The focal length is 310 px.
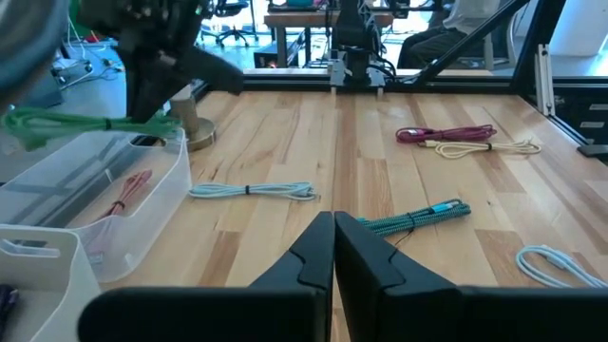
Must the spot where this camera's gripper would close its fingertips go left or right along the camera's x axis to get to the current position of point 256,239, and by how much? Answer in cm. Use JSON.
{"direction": "left", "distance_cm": 6.6}

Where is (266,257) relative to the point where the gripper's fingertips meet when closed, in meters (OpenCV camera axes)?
(-0.052, 0.070, 0.219)

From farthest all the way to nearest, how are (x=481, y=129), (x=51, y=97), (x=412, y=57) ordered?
1. (x=51, y=97)
2. (x=412, y=57)
3. (x=481, y=129)

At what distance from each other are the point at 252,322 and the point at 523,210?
0.436 metres

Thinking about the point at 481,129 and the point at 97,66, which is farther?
the point at 97,66

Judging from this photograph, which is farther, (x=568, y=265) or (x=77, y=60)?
(x=77, y=60)

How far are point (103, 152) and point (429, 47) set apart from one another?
2161mm

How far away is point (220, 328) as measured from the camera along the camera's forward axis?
0.119 feet

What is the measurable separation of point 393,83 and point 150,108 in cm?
54.8

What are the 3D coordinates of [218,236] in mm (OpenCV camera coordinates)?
(-101, 72, 355)

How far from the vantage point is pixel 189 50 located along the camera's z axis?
0.314m

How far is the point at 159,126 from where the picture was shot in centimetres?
36.8

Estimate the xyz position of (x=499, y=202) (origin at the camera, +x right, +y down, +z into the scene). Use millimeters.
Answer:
(245, 37, 387)

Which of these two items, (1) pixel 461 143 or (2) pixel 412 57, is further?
(2) pixel 412 57

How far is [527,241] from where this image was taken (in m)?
0.333

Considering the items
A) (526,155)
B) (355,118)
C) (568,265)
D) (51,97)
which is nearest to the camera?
(568,265)

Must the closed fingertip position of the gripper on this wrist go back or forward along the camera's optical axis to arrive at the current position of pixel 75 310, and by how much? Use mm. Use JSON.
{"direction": "forward", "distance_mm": 126}

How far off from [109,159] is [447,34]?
7.394ft

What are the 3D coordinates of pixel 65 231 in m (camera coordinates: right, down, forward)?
(-0.195, 0.046, 0.246)

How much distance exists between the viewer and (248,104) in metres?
0.686

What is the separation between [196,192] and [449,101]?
1.820 feet

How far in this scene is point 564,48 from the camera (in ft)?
11.587

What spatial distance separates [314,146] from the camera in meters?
0.519

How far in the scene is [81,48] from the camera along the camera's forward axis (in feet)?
13.045

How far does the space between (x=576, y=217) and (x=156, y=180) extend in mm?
544

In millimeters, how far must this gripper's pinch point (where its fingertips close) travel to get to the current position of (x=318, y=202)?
290

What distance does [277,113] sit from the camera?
63.6 cm
